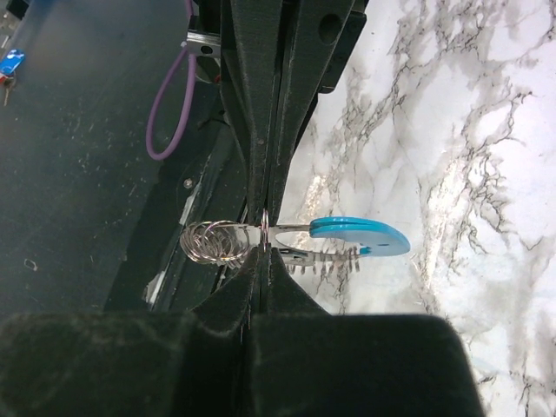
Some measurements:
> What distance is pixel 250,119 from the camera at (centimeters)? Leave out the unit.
12.9
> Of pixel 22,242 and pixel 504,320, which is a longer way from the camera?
pixel 22,242
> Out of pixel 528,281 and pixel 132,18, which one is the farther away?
pixel 132,18
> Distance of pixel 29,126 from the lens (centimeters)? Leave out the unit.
50.9
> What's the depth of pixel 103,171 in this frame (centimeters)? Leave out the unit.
45.0
